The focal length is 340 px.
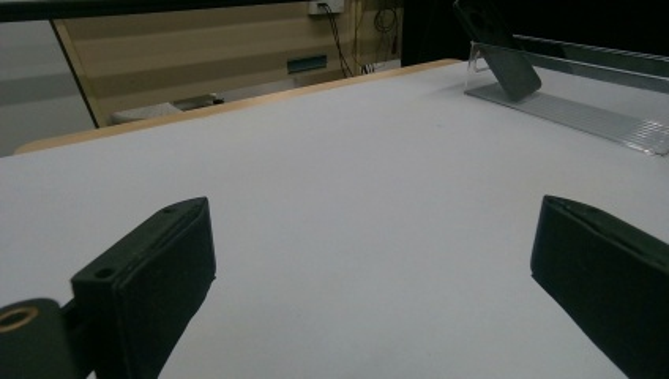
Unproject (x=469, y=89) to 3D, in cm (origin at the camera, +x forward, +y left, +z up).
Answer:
(50.4, -19.8, 14.8)

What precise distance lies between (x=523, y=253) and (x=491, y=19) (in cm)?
41.7

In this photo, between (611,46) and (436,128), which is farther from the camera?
(611,46)

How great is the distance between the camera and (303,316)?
0.637 ft

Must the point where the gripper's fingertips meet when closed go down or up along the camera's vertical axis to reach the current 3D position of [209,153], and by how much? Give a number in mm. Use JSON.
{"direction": "up", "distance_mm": 45}

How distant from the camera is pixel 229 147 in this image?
37.6 centimetres

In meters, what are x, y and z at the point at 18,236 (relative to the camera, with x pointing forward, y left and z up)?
(0.256, 0.239, -0.035)

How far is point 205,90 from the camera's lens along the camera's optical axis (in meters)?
1.448

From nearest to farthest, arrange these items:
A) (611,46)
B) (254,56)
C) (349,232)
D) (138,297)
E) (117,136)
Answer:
(138,297) → (349,232) → (117,136) → (611,46) → (254,56)

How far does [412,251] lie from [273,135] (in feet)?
0.764

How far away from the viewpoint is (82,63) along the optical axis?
1.182 m

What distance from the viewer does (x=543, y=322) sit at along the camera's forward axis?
188mm

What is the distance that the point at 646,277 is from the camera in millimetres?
64

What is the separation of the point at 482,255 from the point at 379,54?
1.750m

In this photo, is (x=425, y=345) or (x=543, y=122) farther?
(x=543, y=122)

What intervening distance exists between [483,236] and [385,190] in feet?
0.290

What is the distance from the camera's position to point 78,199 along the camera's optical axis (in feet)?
0.966

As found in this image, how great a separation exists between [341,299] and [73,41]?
1.404 metres

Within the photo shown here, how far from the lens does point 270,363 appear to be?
0.561ft

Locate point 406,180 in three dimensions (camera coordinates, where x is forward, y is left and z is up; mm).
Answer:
(312, -65, 8)

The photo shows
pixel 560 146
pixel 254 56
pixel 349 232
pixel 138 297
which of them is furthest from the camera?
pixel 254 56

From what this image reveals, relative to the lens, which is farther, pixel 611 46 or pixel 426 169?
pixel 611 46

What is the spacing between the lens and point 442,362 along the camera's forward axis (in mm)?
170

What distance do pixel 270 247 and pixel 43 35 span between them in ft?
4.344

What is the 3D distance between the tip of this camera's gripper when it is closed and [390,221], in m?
0.155

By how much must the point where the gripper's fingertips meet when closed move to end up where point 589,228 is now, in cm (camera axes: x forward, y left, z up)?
(-3.8, -4.7, -0.1)

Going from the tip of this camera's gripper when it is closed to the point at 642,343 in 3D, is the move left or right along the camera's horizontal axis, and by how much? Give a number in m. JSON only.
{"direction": "right", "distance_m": 0.049}
